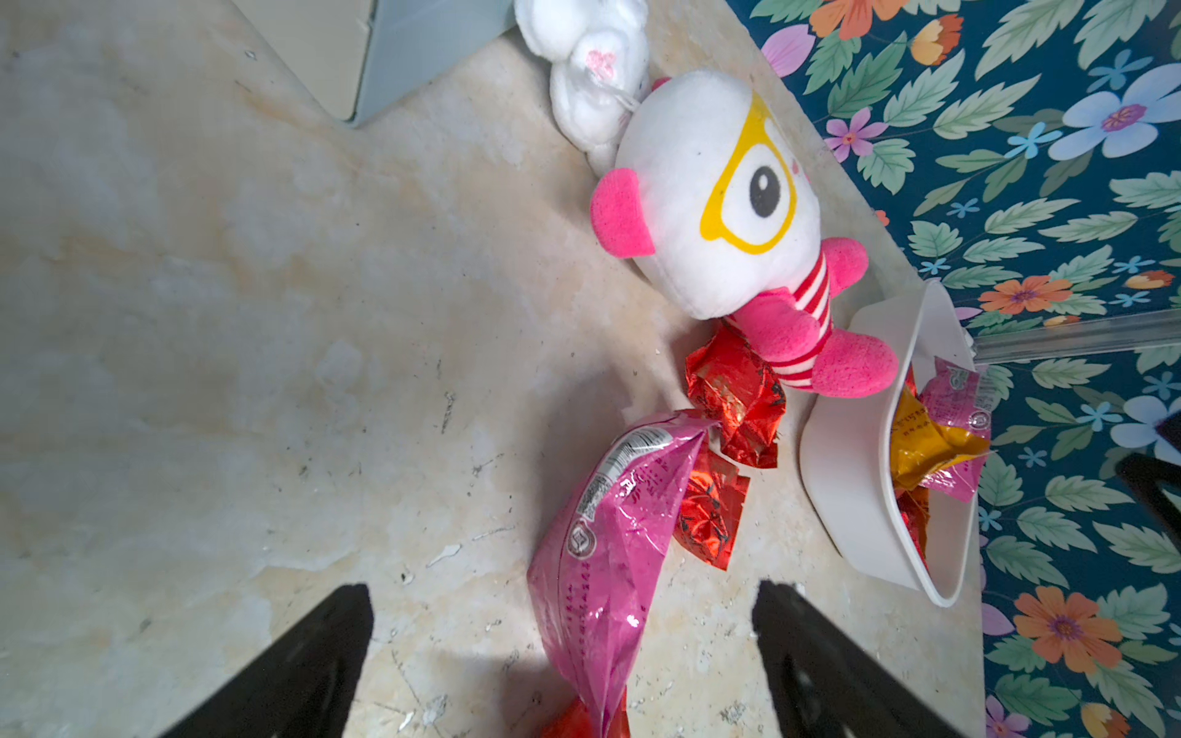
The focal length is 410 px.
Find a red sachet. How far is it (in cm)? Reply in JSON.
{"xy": [735, 390], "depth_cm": 24.2}
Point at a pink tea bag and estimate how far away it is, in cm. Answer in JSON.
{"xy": [604, 547], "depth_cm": 16.5}
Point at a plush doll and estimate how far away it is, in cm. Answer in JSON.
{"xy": [707, 206], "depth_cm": 17.8}
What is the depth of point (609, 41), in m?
0.189
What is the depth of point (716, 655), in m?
0.252
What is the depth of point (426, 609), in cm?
16.4
